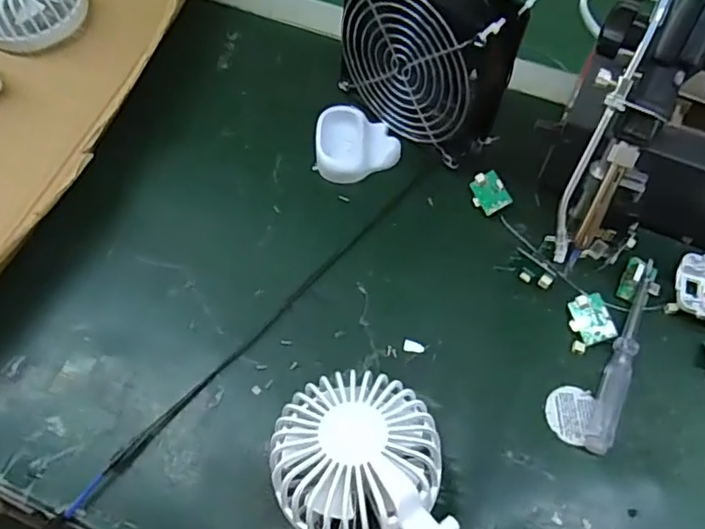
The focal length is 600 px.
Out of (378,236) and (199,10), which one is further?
(199,10)

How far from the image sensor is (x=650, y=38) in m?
0.263

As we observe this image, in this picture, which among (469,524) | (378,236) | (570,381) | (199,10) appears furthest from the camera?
(199,10)

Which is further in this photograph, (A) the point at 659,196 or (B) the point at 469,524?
(A) the point at 659,196

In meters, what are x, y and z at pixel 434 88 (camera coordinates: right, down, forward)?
(0.055, -0.118, 0.403)

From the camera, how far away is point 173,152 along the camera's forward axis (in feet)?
1.455

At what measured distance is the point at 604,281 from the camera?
1.298 feet

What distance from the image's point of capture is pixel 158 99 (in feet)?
1.530

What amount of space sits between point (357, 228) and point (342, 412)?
15.3 cm

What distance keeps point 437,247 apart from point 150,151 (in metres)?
0.221

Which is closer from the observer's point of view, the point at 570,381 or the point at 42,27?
the point at 570,381

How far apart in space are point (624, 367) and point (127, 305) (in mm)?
309

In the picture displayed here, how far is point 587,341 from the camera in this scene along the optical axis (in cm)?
37.2

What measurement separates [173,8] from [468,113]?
9.54 inches

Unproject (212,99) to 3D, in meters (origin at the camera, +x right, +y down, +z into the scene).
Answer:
(-0.111, -0.131, 0.474)

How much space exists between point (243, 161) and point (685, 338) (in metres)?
0.323

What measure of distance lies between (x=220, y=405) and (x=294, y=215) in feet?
0.466

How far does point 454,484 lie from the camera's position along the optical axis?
13.16 inches

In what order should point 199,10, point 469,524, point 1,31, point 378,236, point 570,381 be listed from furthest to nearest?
point 199,10
point 1,31
point 378,236
point 570,381
point 469,524

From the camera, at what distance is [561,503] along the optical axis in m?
0.332

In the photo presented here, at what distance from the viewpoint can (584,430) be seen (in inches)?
13.77

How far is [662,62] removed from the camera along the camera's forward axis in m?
0.265

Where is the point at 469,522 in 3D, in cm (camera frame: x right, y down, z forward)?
(6.3, 13.9, 32.3)
